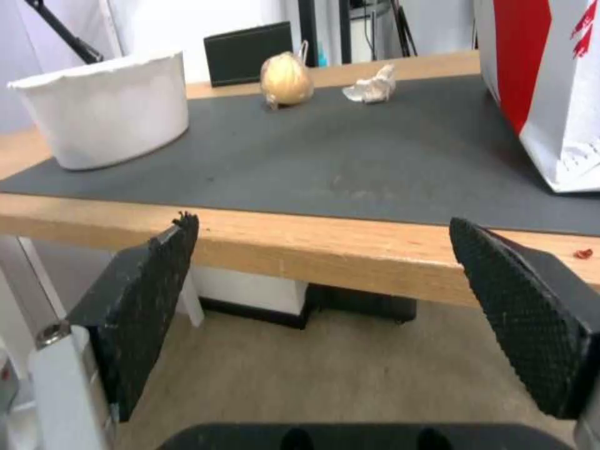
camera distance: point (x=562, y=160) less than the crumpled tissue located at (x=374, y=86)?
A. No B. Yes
B
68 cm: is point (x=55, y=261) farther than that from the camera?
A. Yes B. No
A
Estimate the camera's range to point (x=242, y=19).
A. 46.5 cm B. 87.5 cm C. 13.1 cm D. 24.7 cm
B
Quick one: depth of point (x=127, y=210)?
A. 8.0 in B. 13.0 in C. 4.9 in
B
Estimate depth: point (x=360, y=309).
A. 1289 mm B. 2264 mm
A
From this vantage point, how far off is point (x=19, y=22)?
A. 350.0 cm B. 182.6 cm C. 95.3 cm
C
